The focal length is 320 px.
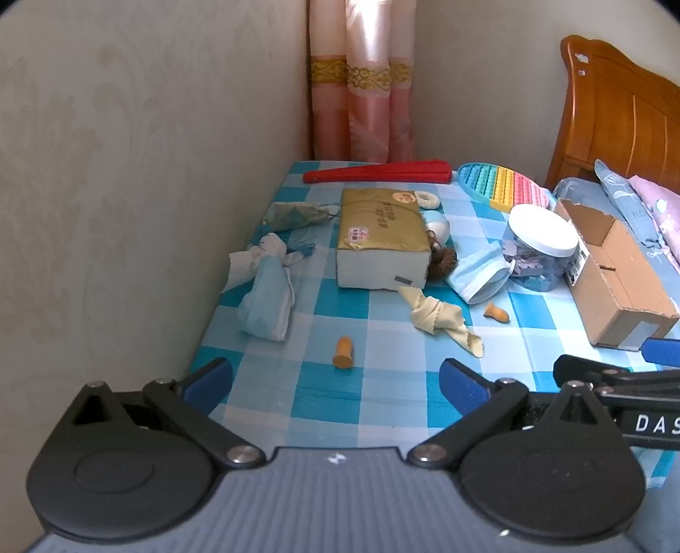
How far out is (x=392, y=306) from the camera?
1.092 feet

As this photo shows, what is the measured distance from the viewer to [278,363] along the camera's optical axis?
0.923 feet

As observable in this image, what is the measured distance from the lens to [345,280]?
339 mm

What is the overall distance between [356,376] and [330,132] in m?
0.63

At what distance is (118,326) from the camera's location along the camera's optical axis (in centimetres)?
18.0

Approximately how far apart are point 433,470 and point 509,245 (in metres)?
0.37

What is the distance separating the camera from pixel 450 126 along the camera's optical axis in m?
1.12

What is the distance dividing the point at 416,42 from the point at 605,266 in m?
1.04

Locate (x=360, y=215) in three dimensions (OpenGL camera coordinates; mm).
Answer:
(26, 79, -350)

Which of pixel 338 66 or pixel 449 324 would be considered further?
pixel 338 66

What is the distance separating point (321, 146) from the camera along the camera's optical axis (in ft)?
2.41

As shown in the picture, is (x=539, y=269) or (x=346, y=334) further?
(x=539, y=269)

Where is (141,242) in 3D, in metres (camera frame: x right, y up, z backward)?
(-0.144, 0.032, -0.199)

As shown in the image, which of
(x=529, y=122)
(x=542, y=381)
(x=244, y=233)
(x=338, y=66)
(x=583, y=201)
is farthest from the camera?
(x=529, y=122)

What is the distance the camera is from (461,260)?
1.217 ft

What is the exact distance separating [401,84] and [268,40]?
0.39 m

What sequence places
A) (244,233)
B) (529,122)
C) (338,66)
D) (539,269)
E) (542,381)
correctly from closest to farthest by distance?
(542,381)
(539,269)
(244,233)
(338,66)
(529,122)

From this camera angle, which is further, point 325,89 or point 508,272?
point 325,89

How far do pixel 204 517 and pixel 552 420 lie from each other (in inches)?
3.17

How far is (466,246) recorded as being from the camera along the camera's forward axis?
413 millimetres

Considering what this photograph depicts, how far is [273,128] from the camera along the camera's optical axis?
1.533 ft

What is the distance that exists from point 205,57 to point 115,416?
0.31 meters

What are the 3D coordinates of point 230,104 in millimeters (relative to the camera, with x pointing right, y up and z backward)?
(-120, 205, -302)
